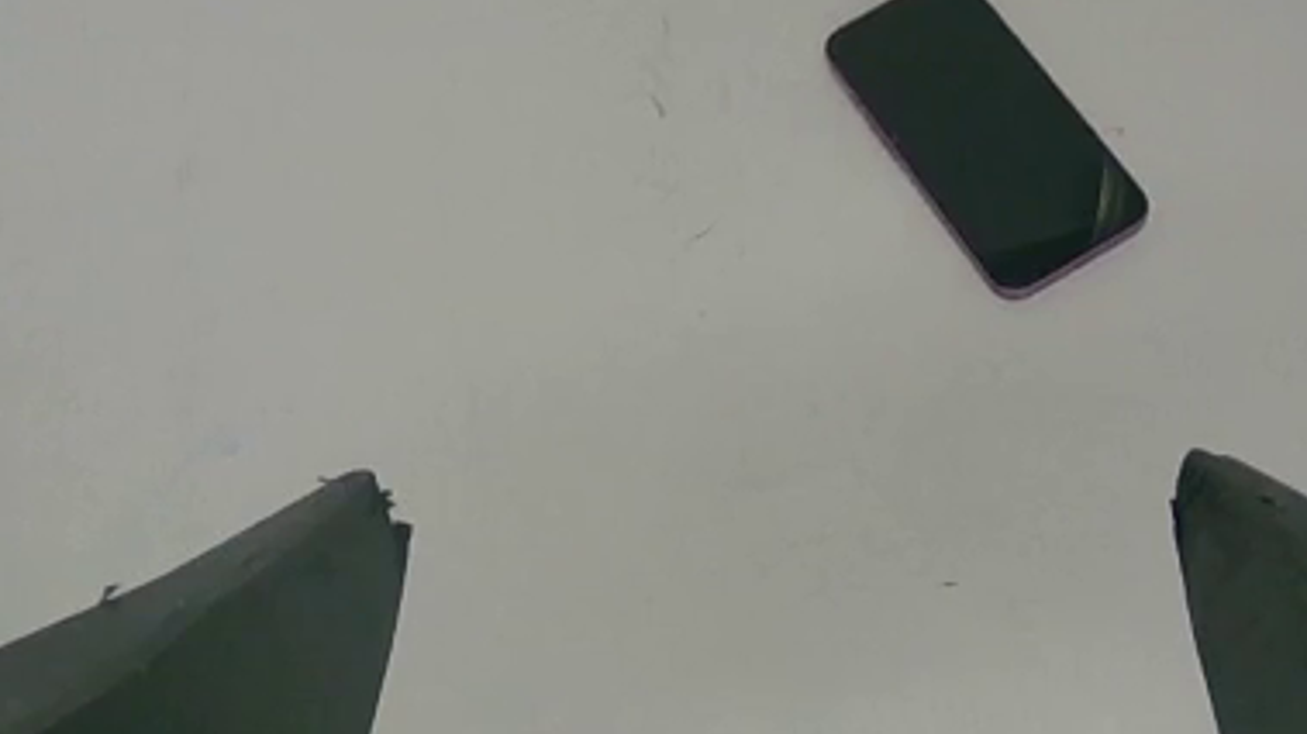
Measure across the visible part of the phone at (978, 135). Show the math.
Real size ≈ 6.9 cm
Opposite edges: (917, 181), (1051, 83)
Apparent size = √((1051 - 917)² + (181 - 83)²) = 166 px
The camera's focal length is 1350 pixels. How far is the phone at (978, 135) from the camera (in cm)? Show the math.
Distance = focal length × real size / apparent size = 1350 × 6.9 / 166 = 56.1 cm
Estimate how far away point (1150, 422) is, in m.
0.488
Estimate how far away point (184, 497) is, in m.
0.528
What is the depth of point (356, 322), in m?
0.551
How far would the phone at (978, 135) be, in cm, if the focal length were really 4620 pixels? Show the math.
Distance = focal length × real size / apparent size = 4620 × 6.9 / 166 = 192.0 cm
